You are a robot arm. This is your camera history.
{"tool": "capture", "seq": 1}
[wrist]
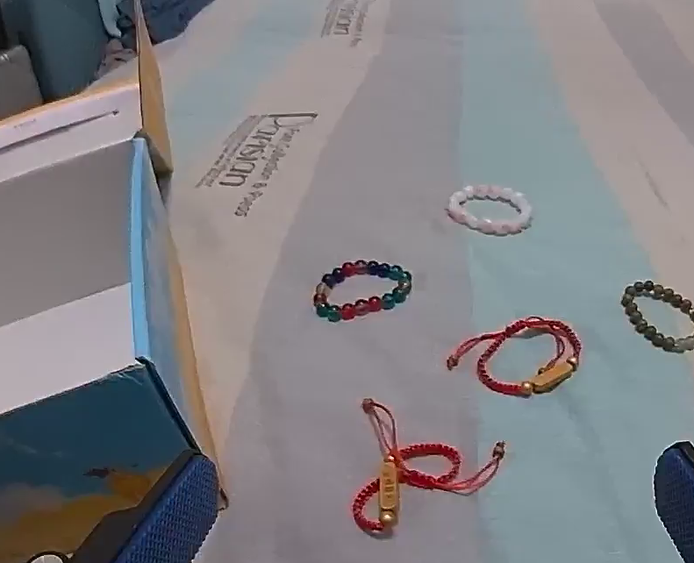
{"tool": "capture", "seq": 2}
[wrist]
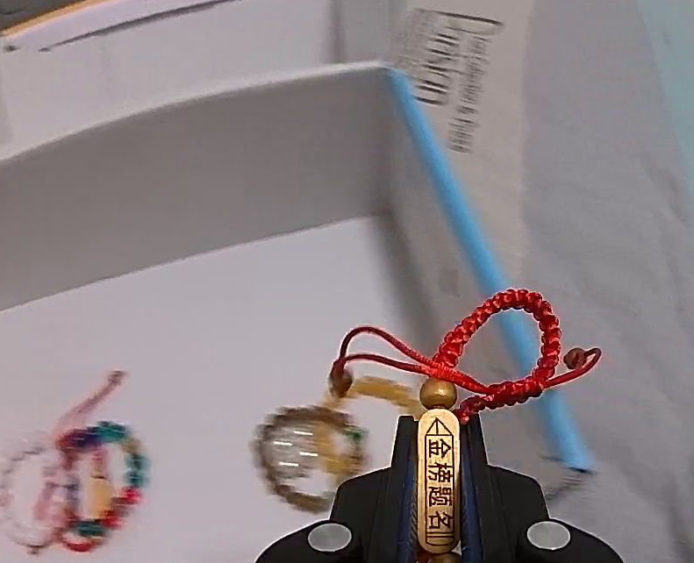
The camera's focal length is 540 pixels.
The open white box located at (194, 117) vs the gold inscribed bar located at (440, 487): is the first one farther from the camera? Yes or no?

Yes

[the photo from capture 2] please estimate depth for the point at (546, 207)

14.3 inches

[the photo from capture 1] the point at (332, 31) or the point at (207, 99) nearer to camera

The point at (207, 99)

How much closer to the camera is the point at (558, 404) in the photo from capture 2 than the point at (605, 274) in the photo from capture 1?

8.0 inches

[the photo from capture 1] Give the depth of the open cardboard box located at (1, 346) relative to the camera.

14.8 inches

